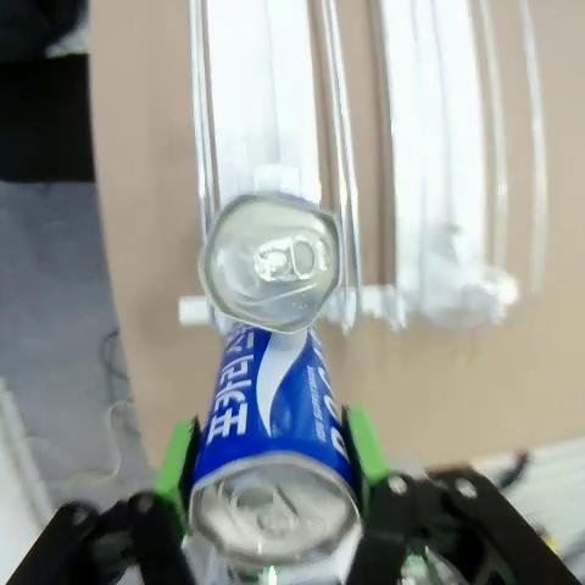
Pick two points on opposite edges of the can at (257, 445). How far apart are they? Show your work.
Real span ≈ 4.3 cm
Edge pixels: (199, 453), (342, 434)
Span in the image = √((342 - 199)² + (453 - 434)²) = 144 px
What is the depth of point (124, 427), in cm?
138.7
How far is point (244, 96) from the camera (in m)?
0.261
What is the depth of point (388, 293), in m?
0.298
